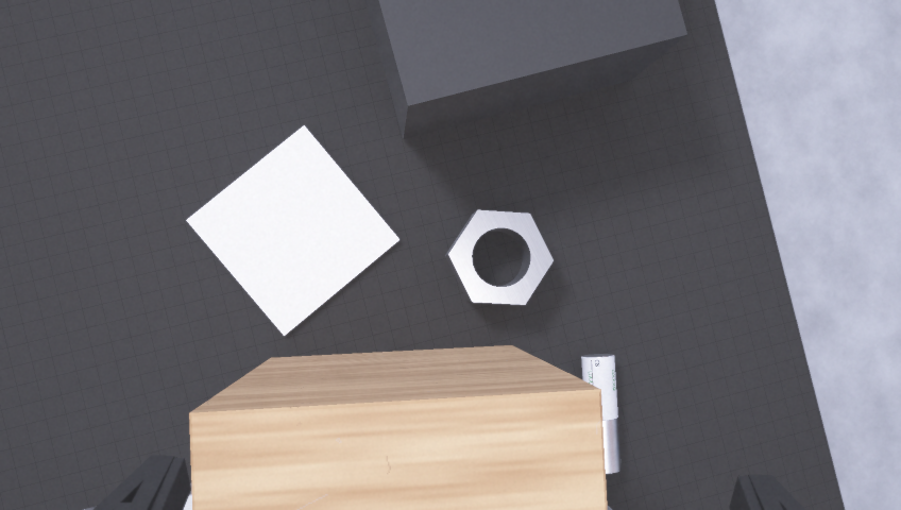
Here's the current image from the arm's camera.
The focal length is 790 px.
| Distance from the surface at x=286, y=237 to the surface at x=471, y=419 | 16.6 centimetres |
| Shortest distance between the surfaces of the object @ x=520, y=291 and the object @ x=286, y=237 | 2.1 centimetres |
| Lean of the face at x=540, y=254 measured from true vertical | 90 degrees |
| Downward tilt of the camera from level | 85 degrees |
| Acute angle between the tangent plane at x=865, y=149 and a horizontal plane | 0 degrees |
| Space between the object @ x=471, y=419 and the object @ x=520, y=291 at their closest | 1.8 centimetres |
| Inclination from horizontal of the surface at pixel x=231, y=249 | 0 degrees |
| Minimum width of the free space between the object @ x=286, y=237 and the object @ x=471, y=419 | 0.9 centimetres |
